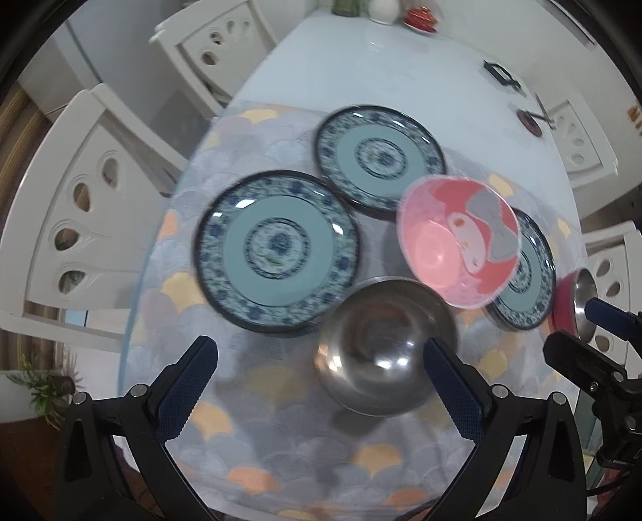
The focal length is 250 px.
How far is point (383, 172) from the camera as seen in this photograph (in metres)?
0.29

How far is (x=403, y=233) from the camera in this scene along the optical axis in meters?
0.22

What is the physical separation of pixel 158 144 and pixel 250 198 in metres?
0.23

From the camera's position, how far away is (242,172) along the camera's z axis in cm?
28.4

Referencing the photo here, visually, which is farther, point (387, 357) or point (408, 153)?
point (408, 153)

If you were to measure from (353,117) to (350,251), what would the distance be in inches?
7.72

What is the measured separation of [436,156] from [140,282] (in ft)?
1.39

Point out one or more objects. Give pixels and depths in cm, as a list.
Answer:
- steel bowl (387,345): 21.1 cm

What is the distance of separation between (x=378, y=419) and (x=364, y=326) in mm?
122

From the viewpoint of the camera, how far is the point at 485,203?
0.23 m

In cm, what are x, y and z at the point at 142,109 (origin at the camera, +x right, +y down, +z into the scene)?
(-35.1, -31.4, 32.0)

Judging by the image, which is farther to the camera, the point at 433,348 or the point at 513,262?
the point at 513,262

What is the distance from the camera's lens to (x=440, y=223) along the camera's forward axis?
28.2 cm

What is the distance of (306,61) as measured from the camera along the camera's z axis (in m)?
0.36

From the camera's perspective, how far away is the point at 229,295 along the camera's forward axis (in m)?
0.25

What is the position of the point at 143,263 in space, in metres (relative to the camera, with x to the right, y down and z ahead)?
(-0.295, -0.007, 0.340)

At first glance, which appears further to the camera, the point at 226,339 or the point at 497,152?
the point at 497,152

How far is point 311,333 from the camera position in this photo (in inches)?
9.82
